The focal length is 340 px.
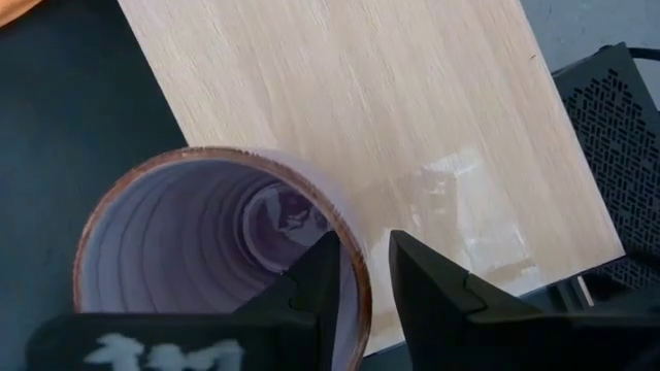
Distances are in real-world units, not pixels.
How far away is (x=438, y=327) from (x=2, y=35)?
48.6 cm

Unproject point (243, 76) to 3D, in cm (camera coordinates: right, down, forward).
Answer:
(-4.9, -6.1, 18.4)

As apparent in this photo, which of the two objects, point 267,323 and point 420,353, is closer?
point 267,323

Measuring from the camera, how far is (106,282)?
0.102m

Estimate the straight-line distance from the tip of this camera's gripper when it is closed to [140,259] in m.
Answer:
0.077

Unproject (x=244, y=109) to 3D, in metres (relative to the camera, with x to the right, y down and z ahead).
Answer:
(-0.049, -0.043, 0.186)

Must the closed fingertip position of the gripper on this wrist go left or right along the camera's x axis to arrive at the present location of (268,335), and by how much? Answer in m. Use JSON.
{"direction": "left", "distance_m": 0.017}

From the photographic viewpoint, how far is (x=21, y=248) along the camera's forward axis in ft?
1.190

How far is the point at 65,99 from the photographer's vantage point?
1.123ft

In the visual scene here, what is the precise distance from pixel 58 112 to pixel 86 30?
9.0cm

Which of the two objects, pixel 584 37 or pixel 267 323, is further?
pixel 584 37

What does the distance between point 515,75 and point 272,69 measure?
129 millimetres

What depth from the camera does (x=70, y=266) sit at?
1.187ft

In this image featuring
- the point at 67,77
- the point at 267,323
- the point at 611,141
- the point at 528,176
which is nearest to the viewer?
the point at 267,323

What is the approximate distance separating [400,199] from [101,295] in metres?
0.140

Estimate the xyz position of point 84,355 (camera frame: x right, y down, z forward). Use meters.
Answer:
(-0.027, 0.018, 0.036)

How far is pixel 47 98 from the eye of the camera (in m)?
0.343

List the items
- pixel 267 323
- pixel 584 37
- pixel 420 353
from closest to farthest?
pixel 267 323, pixel 420 353, pixel 584 37

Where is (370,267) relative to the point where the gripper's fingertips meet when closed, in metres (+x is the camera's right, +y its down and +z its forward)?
(0.011, 0.028, 0.082)

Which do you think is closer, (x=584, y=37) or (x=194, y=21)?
(x=194, y=21)

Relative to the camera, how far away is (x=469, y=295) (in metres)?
0.064

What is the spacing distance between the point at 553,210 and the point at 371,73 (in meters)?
0.124

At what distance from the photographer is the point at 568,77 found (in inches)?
22.32

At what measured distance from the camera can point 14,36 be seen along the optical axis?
0.338 meters

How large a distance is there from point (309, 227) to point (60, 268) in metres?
0.344

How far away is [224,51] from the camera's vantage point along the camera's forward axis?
0.183 metres

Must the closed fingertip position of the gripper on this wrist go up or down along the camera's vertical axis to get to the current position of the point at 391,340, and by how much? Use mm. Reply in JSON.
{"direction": "down", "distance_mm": 72}
